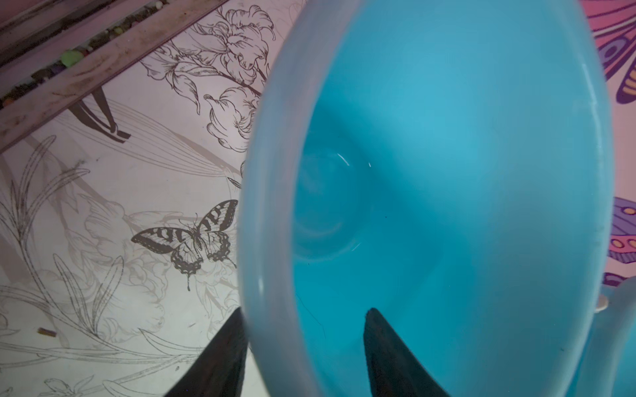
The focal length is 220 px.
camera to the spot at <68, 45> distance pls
176 mm or so.
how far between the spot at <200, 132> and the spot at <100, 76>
About 81 mm.
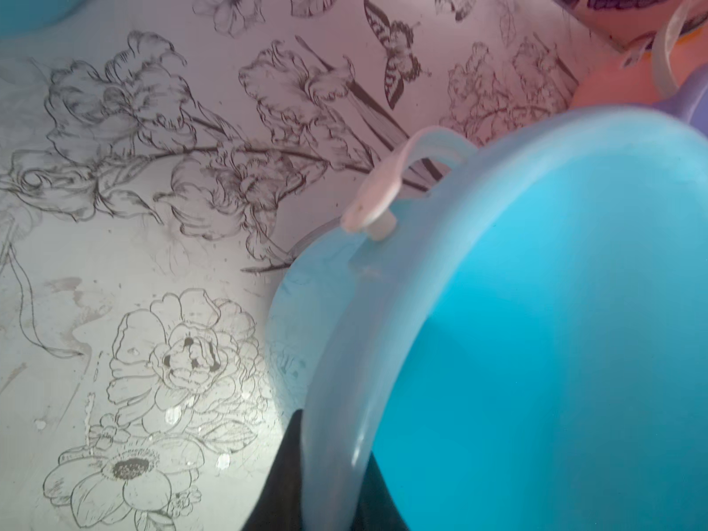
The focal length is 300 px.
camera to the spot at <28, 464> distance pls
179 mm or so.
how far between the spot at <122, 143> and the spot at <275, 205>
About 116 mm.
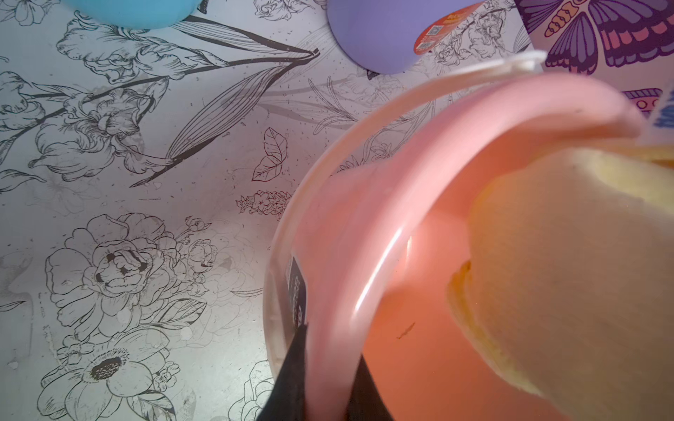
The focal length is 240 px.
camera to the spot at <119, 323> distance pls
220 mm or so.
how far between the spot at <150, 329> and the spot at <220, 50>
About 295 mm.
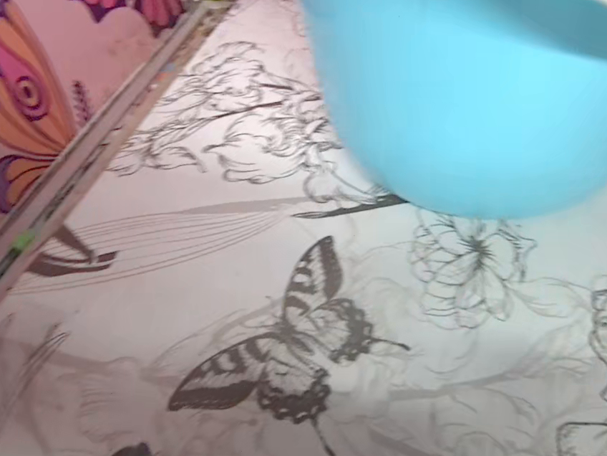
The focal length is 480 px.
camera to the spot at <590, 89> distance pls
135 mm or so.
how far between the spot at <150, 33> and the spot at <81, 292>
About 210 mm.
